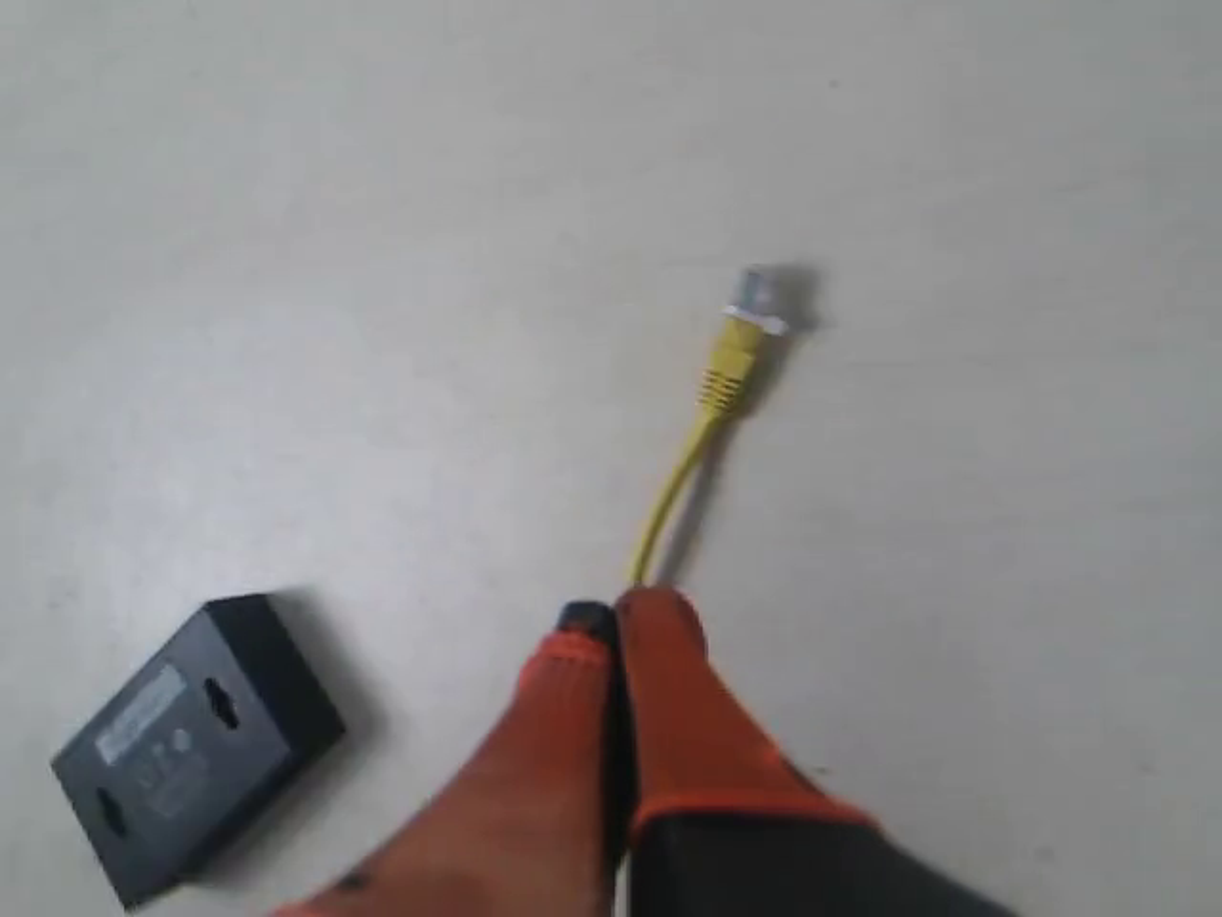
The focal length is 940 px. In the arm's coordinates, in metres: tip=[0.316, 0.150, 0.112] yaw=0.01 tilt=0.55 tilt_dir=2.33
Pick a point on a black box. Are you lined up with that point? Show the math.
Black box: at (222, 717)
Where the gripper would land: (798, 572)
Gap right in the image ≈ -0.164 m
Gap up in the image ≈ -0.050 m
Image right, in the arm's axes = (cos(yaw), sin(yaw)) = (cos(0.01), sin(0.01)) = (1.000, 0.010)
Image up, in the arm's axes = (-sin(yaw), cos(yaw)) = (-0.010, 1.000)
Move = gap right × image right + gap up × image up = -0.164 × (1.000, 0.010) + (-0.050) × (-0.010, 1.000) = (-0.164, -0.052) m
Target = tip + move = (0.316, 0.150) + (-0.164, -0.052) = (0.152, 0.098) m
Length of the move = √((-0.164)² + (-0.052)²) = 0.172 m
Lined up (within 0.02 m)? 0.172 ≥ 0.02, so no
